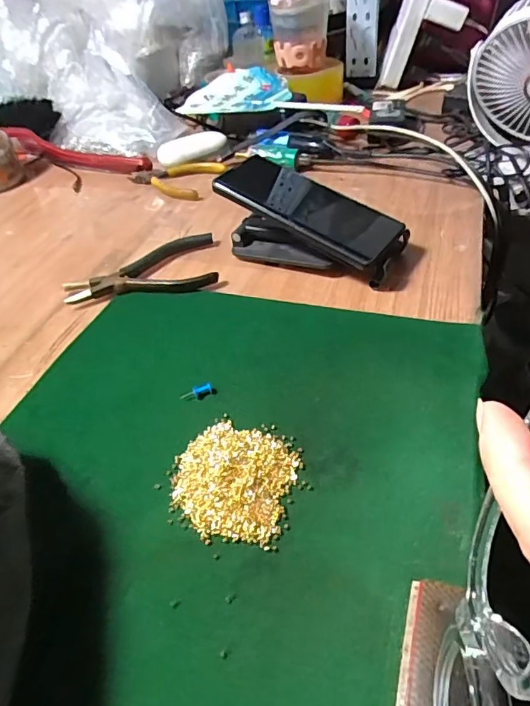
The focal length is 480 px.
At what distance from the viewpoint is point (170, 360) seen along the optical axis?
1.205 feet

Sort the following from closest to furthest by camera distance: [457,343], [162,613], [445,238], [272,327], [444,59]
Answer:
[162,613]
[457,343]
[272,327]
[445,238]
[444,59]

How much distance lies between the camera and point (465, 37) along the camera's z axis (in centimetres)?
70.9

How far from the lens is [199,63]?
31.46 inches

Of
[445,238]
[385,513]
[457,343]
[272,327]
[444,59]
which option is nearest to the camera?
[385,513]

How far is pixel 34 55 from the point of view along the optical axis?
703 millimetres

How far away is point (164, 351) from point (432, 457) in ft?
0.692

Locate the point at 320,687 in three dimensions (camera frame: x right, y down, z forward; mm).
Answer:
(24, 147, 211)

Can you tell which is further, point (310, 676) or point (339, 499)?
point (339, 499)

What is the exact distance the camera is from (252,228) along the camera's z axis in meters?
0.449

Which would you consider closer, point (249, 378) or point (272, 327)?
point (249, 378)

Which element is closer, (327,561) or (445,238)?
(327,561)

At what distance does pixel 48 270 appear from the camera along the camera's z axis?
1.561ft

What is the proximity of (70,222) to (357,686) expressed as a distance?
516 mm

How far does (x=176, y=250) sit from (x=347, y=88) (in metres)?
0.495

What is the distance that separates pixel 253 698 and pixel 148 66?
0.836 meters

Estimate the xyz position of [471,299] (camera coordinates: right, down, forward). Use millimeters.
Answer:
(162, -42, 375)

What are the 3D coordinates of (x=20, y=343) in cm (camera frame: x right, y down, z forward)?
(-20.4, -0.8, 40.0)

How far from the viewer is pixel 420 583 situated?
23.1cm

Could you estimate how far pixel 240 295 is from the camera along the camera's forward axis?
41.4cm

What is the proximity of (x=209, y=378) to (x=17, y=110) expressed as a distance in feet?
2.031

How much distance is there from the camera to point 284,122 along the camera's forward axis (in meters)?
0.593

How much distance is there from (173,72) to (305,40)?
24.9 centimetres
